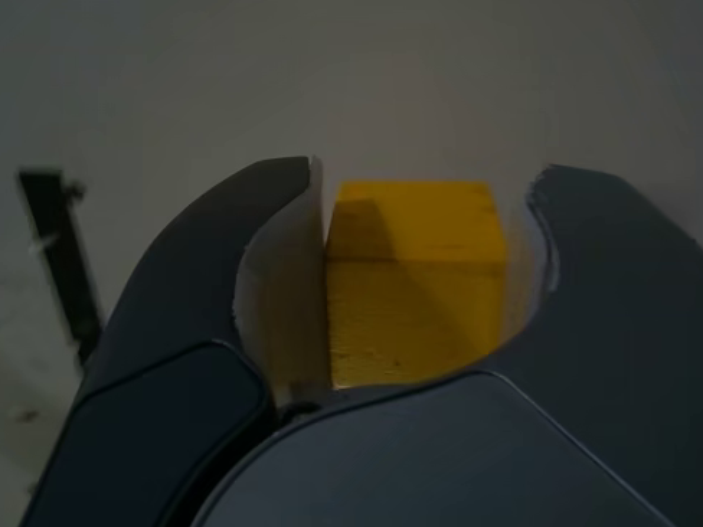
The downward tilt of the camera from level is 57°.
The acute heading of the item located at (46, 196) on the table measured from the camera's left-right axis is 88°.
